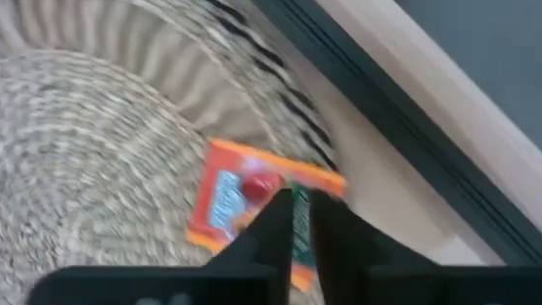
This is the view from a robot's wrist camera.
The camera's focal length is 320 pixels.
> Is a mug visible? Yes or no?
no
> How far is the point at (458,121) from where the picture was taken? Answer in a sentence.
Along the camera's viewing axis, the point at (458,121) is 5.5 inches out.
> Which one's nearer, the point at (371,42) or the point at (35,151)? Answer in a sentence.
Measured from the camera, the closer of the point at (371,42) and the point at (35,151) is the point at (371,42).
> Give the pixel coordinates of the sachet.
(235,207)
